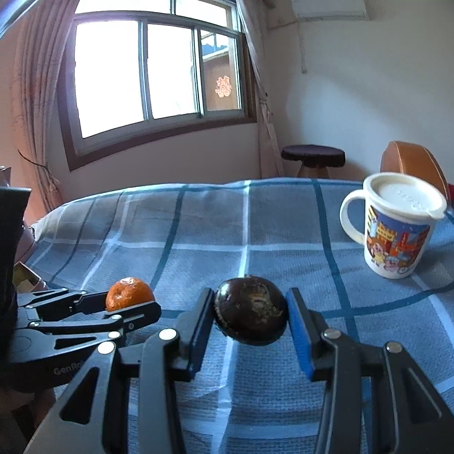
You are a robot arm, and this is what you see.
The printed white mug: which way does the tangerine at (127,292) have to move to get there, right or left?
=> right
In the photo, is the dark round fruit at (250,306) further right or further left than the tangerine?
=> right
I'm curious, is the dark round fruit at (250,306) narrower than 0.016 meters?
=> nope
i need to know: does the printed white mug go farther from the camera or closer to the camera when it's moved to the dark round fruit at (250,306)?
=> closer
